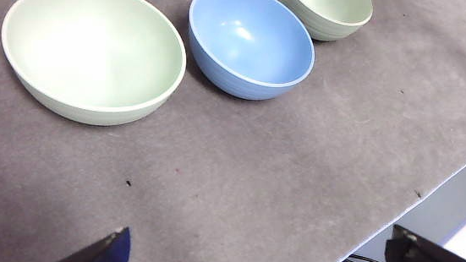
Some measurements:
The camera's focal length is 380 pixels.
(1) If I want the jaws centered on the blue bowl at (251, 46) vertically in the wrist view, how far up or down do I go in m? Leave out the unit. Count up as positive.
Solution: 0.041
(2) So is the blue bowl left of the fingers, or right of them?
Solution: left
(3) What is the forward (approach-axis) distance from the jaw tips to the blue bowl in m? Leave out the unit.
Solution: 0.351
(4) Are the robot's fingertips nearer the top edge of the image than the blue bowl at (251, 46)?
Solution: no
